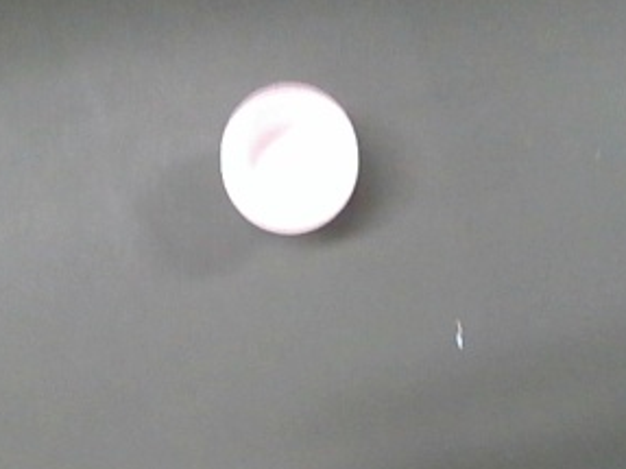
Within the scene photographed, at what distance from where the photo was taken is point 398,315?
1.833 feet

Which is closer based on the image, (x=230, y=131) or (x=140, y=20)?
(x=230, y=131)

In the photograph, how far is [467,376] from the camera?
1.838ft

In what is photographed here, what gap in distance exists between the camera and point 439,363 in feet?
1.836

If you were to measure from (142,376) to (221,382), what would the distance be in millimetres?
52

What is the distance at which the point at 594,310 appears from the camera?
563 millimetres

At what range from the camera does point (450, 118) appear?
21.99 inches

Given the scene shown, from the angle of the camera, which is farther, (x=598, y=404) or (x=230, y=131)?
(x=598, y=404)

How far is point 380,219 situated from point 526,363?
5.42 inches

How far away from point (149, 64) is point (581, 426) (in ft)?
1.216

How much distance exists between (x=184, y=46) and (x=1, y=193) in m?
0.150

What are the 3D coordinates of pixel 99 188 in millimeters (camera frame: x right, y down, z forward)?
(-137, -28, 551)

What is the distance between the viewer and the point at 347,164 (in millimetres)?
474

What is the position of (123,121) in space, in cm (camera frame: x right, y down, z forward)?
(-12.1, -7.0, 55.2)

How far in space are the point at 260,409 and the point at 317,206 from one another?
157 millimetres

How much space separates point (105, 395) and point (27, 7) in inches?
9.85

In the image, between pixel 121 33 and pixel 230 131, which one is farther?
pixel 121 33

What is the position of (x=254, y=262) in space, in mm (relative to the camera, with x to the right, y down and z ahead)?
(-38, 20, 555)

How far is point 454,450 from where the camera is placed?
0.560 metres

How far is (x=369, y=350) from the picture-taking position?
558 millimetres

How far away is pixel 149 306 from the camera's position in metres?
0.553
